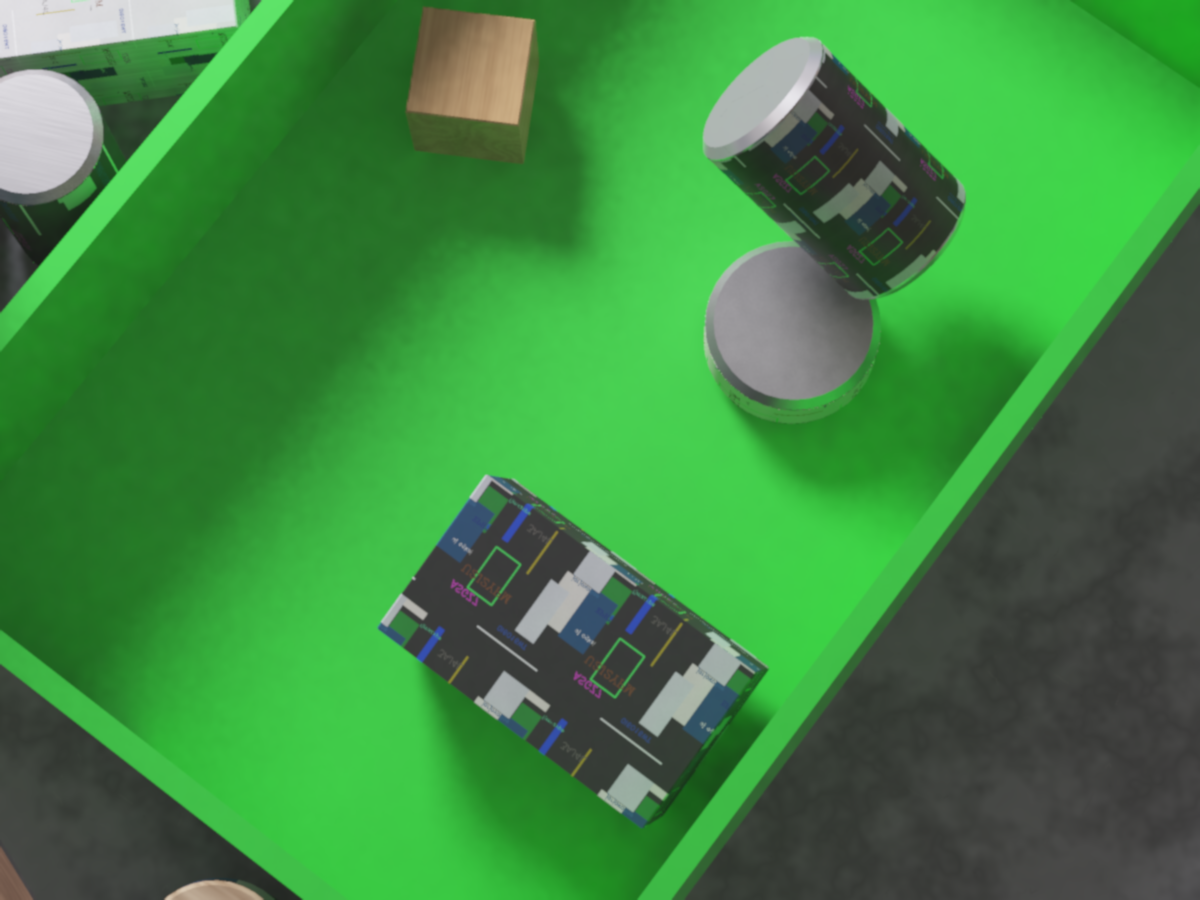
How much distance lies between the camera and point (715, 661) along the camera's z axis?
1245 millimetres

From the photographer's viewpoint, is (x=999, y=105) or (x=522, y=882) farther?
(x=999, y=105)

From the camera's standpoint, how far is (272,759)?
51.90 inches

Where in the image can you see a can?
[834,169]

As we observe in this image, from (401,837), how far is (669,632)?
0.564ft

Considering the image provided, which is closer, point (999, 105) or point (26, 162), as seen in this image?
point (26, 162)

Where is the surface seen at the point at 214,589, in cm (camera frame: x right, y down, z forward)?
(-18.7, 6.8, 133.9)

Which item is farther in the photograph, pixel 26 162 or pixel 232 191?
pixel 232 191

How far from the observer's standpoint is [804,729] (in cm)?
126.6

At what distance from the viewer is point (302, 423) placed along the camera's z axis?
1.358 metres

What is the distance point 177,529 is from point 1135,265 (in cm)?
47.5

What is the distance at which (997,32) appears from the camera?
4.597 feet

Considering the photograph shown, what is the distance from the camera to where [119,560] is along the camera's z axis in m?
1.343

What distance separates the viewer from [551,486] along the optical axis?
1.348 m

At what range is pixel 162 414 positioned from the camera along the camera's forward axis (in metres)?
1.360

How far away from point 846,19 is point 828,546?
0.274 meters

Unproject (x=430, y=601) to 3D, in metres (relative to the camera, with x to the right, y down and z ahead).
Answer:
(-0.078, 0.070, 1.268)
